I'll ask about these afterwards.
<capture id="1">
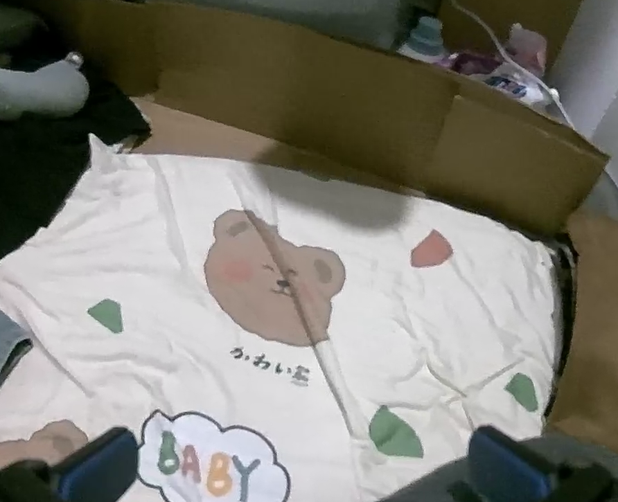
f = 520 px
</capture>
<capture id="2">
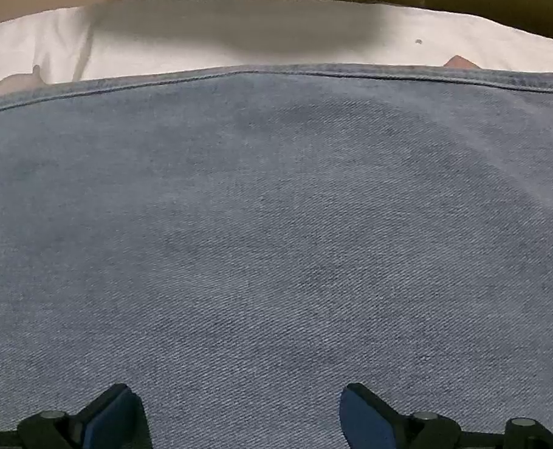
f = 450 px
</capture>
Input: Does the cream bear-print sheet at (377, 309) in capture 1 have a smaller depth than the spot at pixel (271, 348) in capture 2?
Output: No
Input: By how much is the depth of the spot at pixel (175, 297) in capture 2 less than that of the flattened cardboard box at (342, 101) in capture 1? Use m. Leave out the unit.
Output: 0.588
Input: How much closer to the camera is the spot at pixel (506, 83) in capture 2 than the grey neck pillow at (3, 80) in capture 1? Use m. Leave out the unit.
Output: 0.415
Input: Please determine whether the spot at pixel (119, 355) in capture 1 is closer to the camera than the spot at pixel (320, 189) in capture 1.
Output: Yes
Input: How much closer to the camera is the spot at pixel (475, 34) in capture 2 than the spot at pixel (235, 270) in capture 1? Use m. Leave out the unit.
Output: 0.436
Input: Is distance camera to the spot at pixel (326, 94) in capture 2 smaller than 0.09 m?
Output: No
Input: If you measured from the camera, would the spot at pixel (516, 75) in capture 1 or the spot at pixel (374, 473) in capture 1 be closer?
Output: spot at pixel (374, 473) in capture 1
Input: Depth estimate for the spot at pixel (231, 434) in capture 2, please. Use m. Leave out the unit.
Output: 0.141
